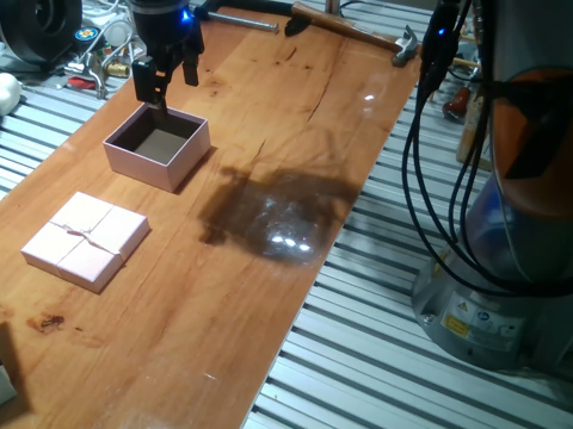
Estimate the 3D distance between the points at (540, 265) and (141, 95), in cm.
55.6
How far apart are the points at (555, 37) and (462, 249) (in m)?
0.31
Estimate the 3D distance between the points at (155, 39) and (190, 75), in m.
0.13
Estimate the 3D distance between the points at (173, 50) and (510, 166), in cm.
47.3
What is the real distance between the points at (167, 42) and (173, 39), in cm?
0.9
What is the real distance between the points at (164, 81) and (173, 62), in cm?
3.0
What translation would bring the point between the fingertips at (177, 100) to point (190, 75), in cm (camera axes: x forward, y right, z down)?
1.1, 1.9, -4.1
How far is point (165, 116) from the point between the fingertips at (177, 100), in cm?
5.0
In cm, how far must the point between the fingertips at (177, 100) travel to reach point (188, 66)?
5.6
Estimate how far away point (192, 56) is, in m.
0.81
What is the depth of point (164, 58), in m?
0.76
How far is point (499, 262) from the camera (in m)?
0.66
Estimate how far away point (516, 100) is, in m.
0.49
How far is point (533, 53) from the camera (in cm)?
47.1
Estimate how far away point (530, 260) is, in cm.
65.2
